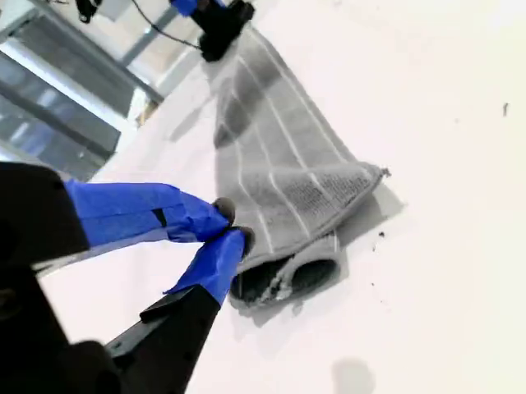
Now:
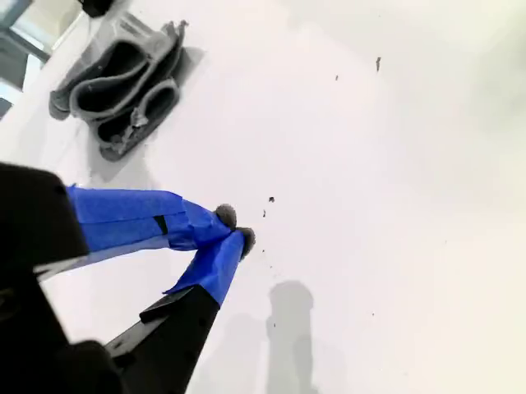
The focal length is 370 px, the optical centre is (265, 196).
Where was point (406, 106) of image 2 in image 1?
out of view
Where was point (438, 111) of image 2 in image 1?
out of view
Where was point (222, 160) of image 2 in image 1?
hidden
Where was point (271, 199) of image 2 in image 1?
[379, 233]
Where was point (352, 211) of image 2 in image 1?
[469, 250]
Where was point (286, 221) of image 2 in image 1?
[396, 255]
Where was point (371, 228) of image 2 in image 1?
[490, 269]
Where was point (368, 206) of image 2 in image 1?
[487, 247]
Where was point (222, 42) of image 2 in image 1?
[326, 84]
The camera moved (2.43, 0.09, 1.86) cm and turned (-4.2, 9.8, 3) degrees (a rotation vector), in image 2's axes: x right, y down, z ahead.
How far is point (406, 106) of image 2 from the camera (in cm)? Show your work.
Same point in image 1: out of view, so can't triangulate
Depth ≈ 16.5 cm
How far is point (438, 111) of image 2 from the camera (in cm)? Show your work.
Same point in image 1: out of view, so can't triangulate
Depth ≈ 15.5 cm
